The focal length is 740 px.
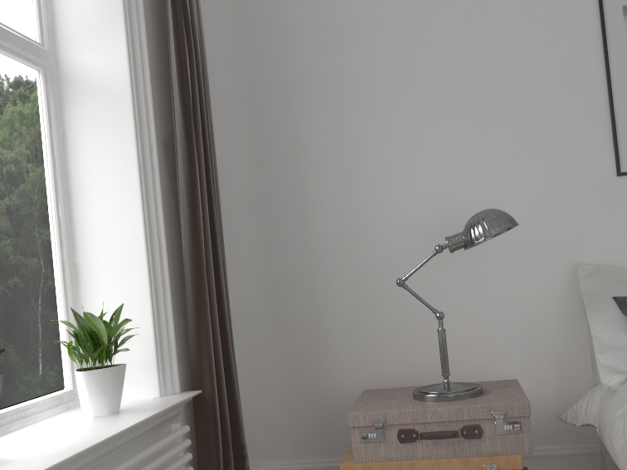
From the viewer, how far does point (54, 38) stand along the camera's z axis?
9.17 ft

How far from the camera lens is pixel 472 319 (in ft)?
10.8

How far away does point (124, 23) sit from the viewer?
2746mm

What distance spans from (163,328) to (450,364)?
1.32m

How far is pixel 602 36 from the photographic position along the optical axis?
3.22 m

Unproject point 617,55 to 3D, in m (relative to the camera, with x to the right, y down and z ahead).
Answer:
(1.32, -0.78, 3.20)

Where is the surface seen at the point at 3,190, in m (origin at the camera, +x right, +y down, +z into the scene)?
(-1.01, -0.15, 2.43)

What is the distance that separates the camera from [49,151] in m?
2.71

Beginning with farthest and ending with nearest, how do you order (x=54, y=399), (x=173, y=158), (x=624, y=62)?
(x=624, y=62) > (x=173, y=158) > (x=54, y=399)

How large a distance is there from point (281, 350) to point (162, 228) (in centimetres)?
97

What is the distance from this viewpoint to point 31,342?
8.12 ft

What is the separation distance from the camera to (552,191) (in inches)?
127

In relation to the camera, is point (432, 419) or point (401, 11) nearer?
point (432, 419)

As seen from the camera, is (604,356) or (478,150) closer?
(604,356)

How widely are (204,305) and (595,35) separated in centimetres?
205

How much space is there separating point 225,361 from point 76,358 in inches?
26.4

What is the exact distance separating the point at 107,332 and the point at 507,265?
5.80 feet

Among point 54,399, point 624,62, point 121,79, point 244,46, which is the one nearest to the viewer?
point 54,399

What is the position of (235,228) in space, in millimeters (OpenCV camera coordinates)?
(-368, -31, 3501)

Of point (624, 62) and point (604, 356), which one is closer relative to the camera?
point (604, 356)

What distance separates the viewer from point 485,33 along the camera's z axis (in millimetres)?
3317

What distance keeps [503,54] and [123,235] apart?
1839mm

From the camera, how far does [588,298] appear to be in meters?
2.97
